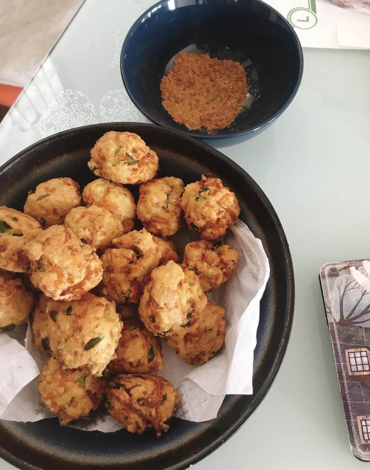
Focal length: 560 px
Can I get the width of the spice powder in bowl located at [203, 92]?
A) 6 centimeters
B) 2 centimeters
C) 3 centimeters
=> A
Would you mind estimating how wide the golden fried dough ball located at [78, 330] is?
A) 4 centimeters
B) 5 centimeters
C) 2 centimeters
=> B
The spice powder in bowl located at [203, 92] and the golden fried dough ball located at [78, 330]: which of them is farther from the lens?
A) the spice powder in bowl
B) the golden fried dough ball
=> A
